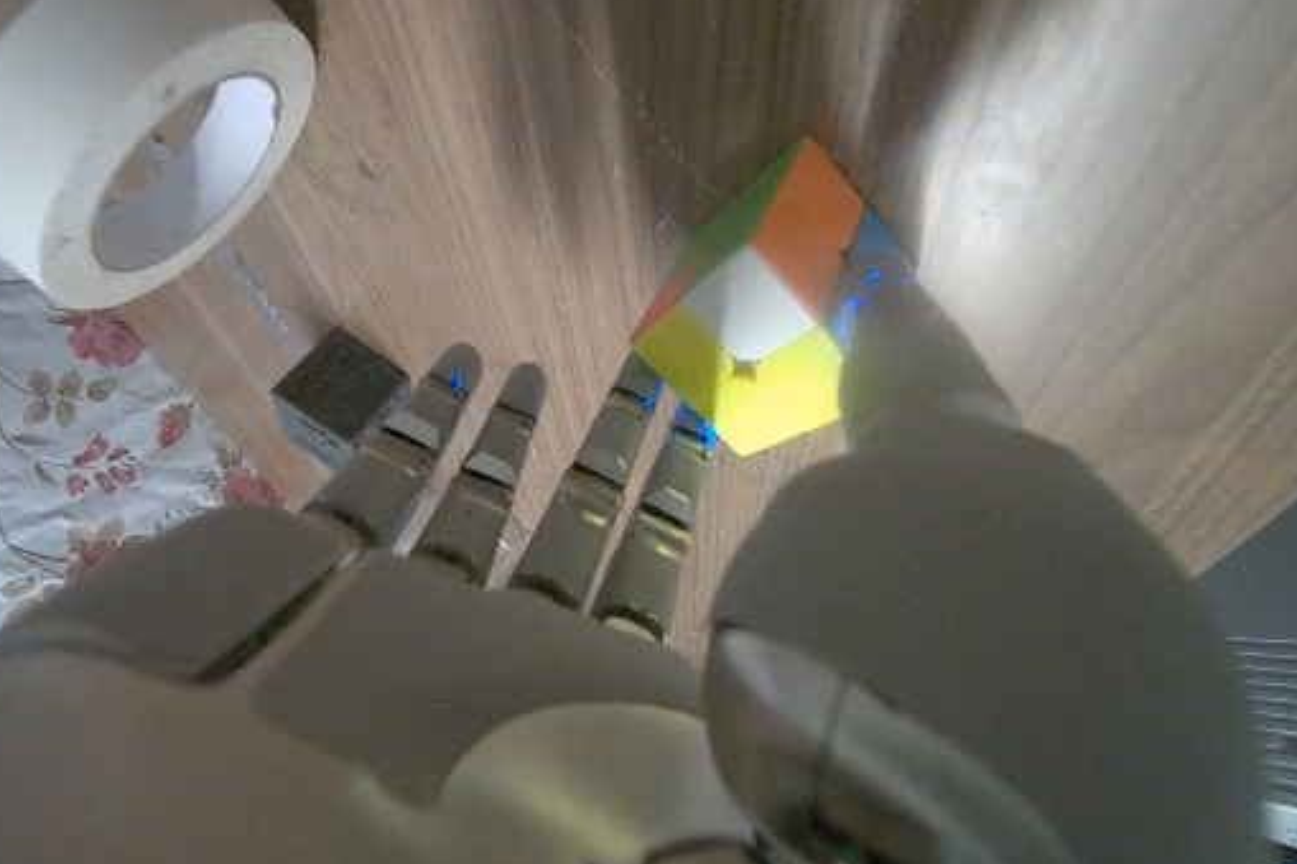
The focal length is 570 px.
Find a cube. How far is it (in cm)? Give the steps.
Position in the image: (773, 302)
Endpoints: (689, 405), (878, 216)
Apparent size = sqrt((878 - 689)^2 + (405 - 216)^2) = 267 px
Actual size ≈ 6.5 cm
Distance = focal length * actual size / apparent size = 570 * 6.5 / 267 = 13.9 cm
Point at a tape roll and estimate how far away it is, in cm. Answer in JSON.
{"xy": [133, 128], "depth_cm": 14.9}
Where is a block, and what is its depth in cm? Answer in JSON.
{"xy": [342, 386], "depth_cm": 32.5}
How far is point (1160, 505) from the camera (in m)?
0.174
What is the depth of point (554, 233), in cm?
21.0
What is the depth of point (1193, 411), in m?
0.151
